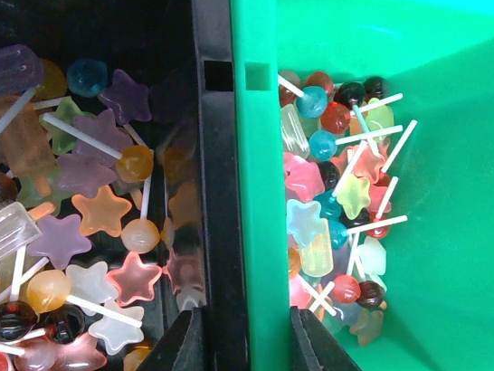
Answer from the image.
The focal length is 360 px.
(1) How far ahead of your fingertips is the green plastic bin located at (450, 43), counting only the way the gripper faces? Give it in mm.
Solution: Estimated 89 mm.
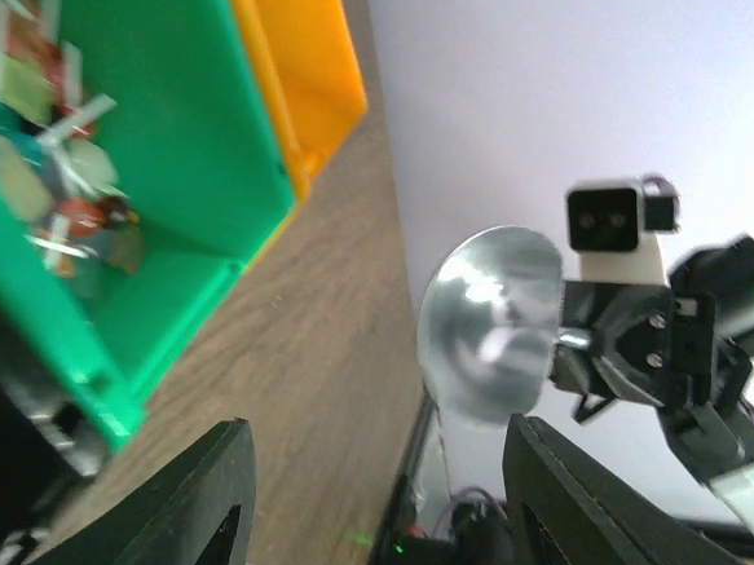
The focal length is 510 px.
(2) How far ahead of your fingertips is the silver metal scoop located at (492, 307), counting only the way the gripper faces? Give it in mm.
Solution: Estimated 103 mm.
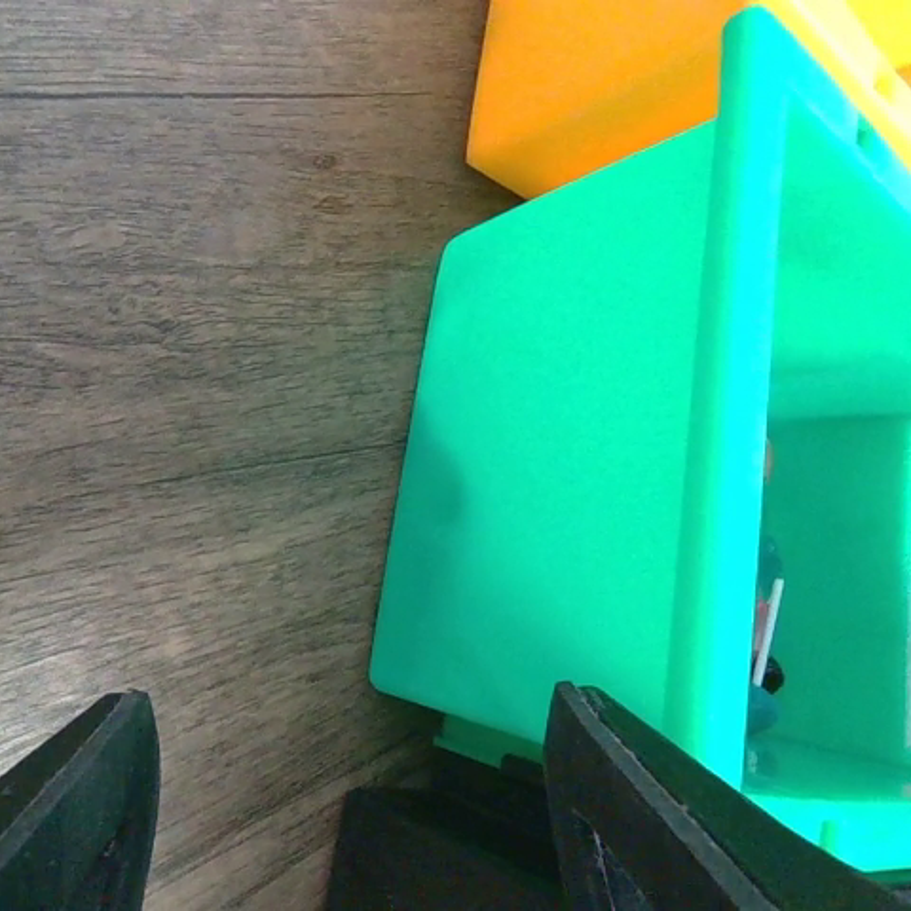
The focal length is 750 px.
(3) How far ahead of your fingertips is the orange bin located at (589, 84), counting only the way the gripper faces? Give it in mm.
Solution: Estimated 91 mm.
